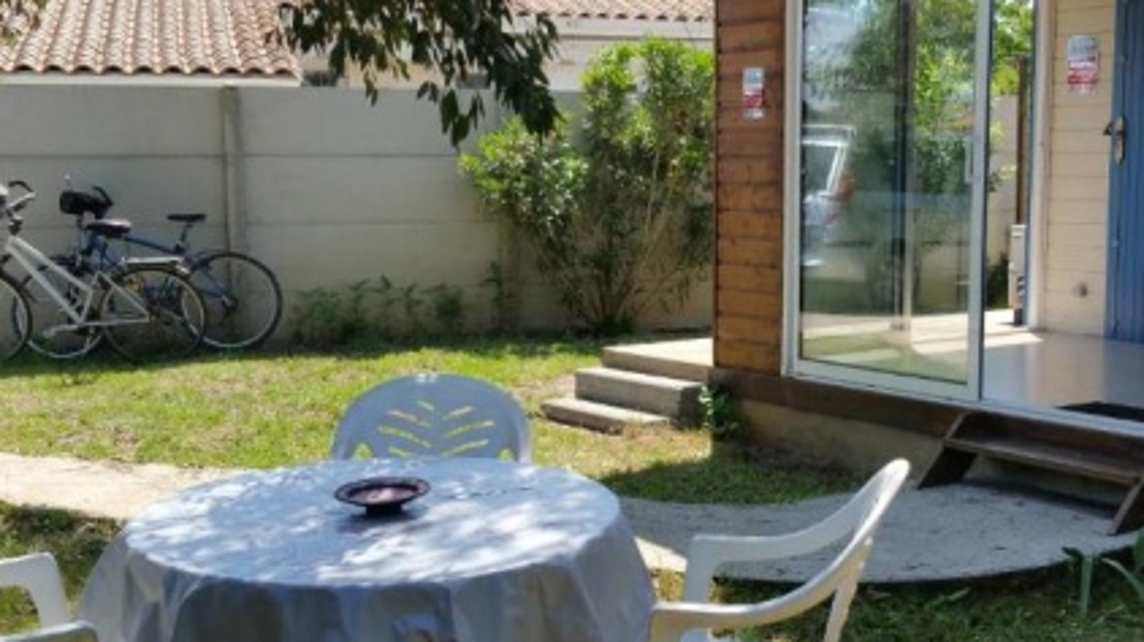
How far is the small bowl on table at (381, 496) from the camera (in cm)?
336.1
